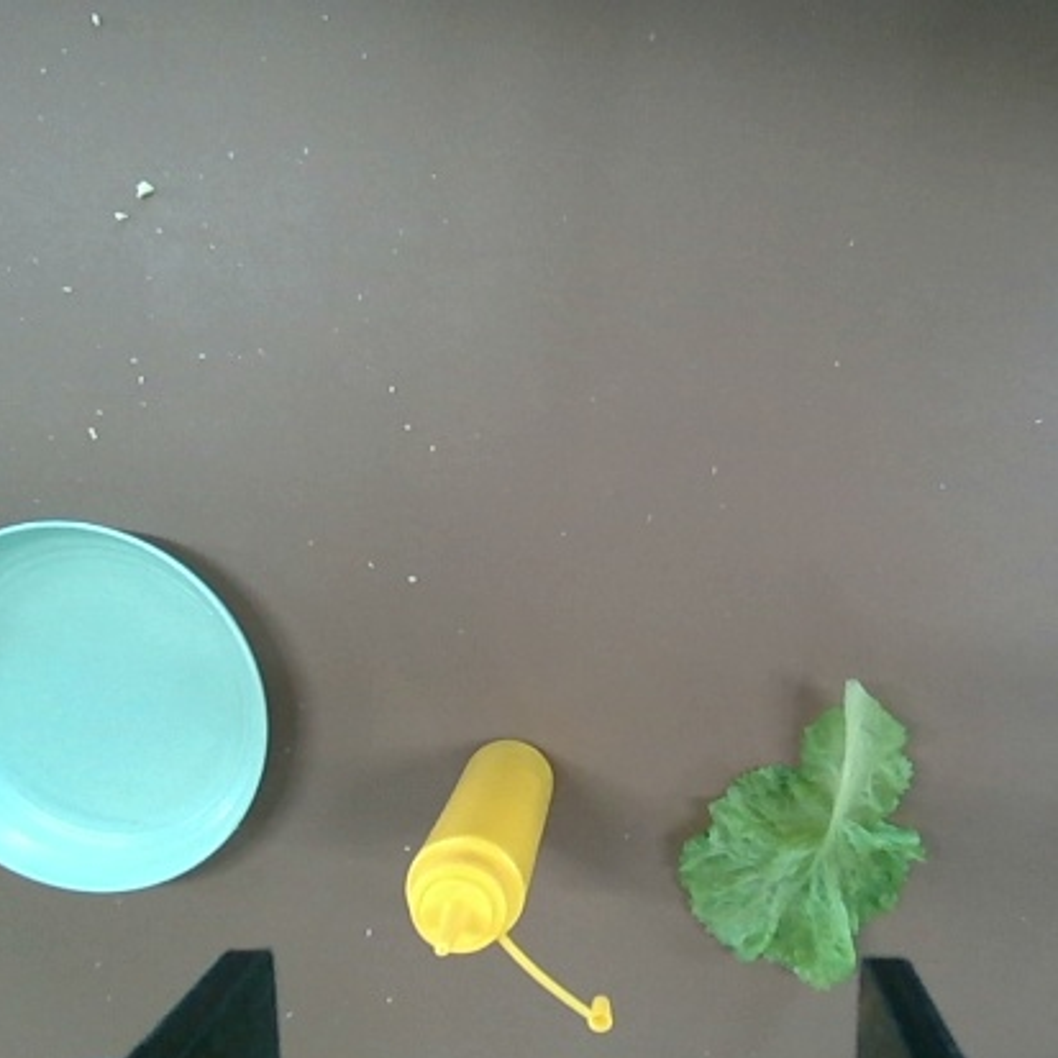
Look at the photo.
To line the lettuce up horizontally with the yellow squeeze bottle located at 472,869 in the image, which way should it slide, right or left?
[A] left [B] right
[A]
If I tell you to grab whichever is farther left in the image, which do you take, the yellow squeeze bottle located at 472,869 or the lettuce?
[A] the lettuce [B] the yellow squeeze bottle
[B]
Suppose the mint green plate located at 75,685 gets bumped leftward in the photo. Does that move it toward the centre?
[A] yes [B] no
[B]
